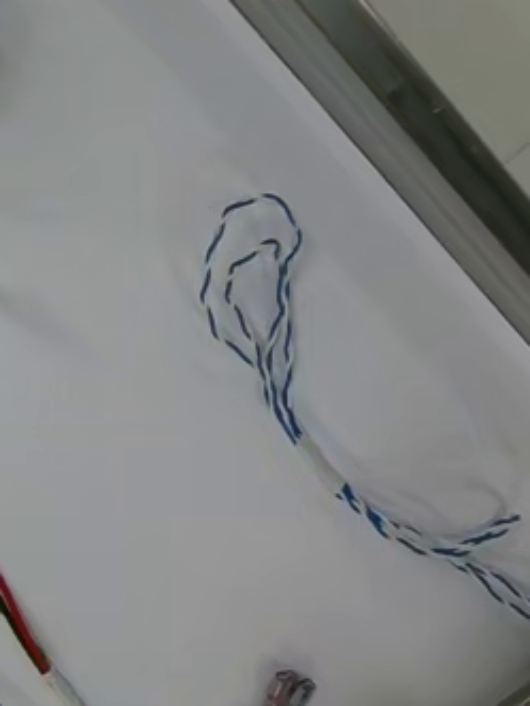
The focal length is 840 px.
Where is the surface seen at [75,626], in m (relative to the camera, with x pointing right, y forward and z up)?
(-0.061, 0.276, -0.089)

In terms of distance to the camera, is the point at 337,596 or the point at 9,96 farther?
the point at 337,596

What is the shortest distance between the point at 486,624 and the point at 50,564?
5.49 inches

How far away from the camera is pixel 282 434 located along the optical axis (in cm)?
25.1

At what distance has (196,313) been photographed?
0.804 feet

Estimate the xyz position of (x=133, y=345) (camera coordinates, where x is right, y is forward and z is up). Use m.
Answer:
(-0.038, 0.250, 0.002)

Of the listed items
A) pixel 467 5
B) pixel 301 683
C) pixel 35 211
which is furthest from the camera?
pixel 301 683

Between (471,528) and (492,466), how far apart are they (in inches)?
0.82

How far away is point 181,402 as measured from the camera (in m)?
0.252

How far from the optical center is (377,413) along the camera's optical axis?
0.245 meters

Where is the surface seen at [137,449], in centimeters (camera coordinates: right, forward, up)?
(-3.8, 25.8, -2.9)

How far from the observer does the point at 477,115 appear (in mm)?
224

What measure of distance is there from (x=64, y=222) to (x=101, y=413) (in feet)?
0.187

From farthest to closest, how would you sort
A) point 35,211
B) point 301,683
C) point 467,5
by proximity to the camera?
point 301,683 > point 35,211 > point 467,5

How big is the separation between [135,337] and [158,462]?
1.54 inches

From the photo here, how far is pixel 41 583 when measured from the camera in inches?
10.77

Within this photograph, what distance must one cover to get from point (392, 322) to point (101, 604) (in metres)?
0.131

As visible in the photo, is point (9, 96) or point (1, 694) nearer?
point (9, 96)

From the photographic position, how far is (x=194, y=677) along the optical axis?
0.902 feet

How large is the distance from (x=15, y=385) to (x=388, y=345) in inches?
4.38

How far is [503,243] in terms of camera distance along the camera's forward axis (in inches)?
7.90

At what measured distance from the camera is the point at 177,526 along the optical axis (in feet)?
0.860

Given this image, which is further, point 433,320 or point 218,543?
point 218,543
